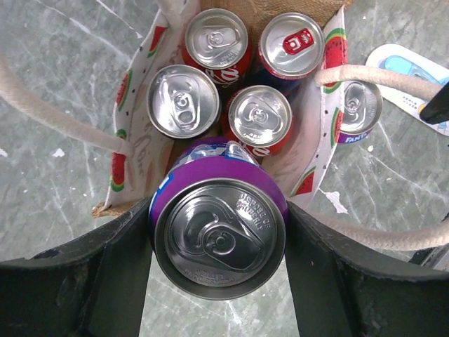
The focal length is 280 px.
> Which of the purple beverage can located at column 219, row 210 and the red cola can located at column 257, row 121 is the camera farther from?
the red cola can
